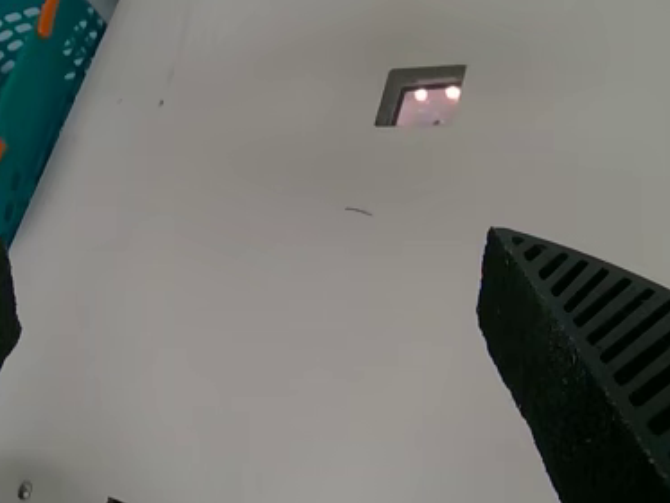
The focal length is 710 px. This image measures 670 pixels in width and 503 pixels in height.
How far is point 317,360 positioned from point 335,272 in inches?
2.51

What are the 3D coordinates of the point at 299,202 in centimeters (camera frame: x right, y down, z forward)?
(-2.8, -3.7, 53.8)

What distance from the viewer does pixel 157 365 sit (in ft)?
1.77

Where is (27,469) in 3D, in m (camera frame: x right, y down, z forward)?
(-0.250, 0.178, 0.554)

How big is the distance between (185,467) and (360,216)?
0.22 metres

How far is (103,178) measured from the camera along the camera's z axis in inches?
25.90

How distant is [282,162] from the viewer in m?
0.56

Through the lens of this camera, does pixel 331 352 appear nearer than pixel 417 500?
No

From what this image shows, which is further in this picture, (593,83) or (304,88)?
(304,88)

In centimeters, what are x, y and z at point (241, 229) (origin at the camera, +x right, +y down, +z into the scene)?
(-7.4, -1.7, 55.4)

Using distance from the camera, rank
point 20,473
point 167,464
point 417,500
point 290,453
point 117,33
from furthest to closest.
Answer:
1. point 117,33
2. point 20,473
3. point 167,464
4. point 290,453
5. point 417,500

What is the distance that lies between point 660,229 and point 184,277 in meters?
0.34

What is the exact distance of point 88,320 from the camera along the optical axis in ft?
1.94

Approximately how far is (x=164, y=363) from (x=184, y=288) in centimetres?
6.2

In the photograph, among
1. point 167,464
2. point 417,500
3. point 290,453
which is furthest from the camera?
point 167,464

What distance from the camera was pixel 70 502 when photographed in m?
0.52

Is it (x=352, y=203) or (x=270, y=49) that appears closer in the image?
(x=352, y=203)

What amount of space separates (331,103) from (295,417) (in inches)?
9.79

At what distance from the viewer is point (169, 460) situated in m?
0.50

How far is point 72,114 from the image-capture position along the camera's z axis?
0.72 meters

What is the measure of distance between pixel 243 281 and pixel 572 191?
240mm

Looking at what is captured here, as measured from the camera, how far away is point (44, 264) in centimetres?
64.8

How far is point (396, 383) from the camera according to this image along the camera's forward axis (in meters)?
0.45
